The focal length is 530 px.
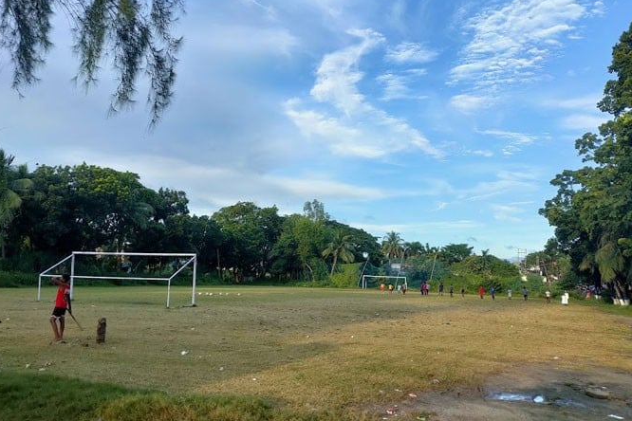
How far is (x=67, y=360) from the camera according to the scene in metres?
9.25

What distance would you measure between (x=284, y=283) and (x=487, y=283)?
95.5 feet

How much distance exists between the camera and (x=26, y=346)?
10692mm

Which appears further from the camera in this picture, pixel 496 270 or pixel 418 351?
pixel 496 270

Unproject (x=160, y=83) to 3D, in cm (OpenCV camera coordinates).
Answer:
(-184, -150, 628)

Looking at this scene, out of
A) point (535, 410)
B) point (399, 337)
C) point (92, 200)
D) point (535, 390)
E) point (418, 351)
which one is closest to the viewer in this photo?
point (535, 410)

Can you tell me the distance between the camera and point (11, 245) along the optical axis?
45597 mm

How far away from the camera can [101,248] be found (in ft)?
172

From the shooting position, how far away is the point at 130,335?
1322 cm

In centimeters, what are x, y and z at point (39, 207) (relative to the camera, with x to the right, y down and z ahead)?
(-2289, -27, 4347)

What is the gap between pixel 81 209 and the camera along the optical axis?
45.4 m

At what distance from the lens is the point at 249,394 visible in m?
7.05

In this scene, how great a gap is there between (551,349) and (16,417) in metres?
12.3

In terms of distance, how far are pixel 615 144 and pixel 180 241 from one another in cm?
4378

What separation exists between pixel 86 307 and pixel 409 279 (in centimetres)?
5099

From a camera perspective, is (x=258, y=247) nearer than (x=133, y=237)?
No

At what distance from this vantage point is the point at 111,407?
18.5 feet

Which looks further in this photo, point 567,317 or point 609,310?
point 609,310

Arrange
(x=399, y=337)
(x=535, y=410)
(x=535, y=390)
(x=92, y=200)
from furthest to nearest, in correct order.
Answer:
(x=92, y=200) → (x=399, y=337) → (x=535, y=390) → (x=535, y=410)

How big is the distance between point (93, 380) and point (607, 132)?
32894mm

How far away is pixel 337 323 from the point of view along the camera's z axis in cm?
1863

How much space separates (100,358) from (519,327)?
15.5m

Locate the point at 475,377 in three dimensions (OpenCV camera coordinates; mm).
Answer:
(2756, 2891, 9167)
